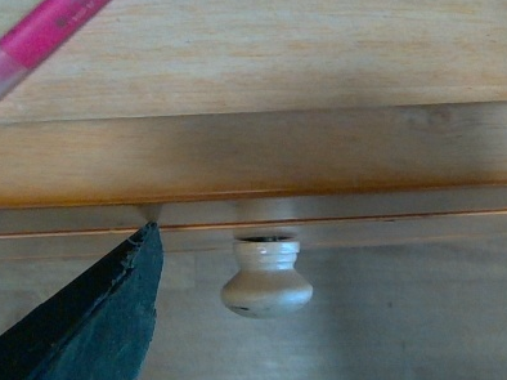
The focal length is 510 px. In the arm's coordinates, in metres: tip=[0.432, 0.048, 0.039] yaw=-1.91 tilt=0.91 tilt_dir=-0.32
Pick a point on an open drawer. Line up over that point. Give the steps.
Open drawer: at (331, 153)
Where the gripper would land: (358, 234)
Error right in the image ≈ -0.005 m
Error up in the image ≈ 0.011 m
Image right, in the arm's axes = (cos(yaw), sin(yaw)) = (cos(-1.91), sin(-1.91)) = (-0.333, -0.943)
Image up, in the arm's axes = (-sin(yaw), cos(yaw)) = (0.943, -0.333)
Move = error right × image right + error up × image up = -0.005 × (-0.333, -0.943) + 0.011 × (0.943, -0.333) = (0.012, 0.001) m
Goal = tip + move = (0.432, 0.048) + (0.012, 0.001) = (0.444, 0.049) m
Length of the move = √(0.012² + 0.001²) = 0.012 m
Lined up already (within 0.02 m)? 0.012 < 0.02, so yes
